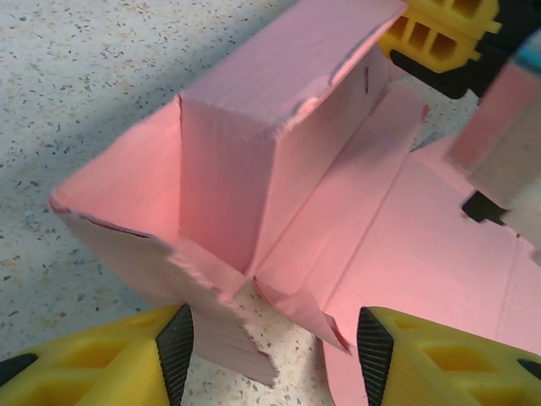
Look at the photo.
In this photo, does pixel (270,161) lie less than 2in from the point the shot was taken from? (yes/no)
no
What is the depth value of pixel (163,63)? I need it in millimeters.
approx. 203mm
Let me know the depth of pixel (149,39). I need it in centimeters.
approx. 20.7cm
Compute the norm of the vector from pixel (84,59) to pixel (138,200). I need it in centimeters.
approx. 13.8cm
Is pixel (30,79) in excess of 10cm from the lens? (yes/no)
yes
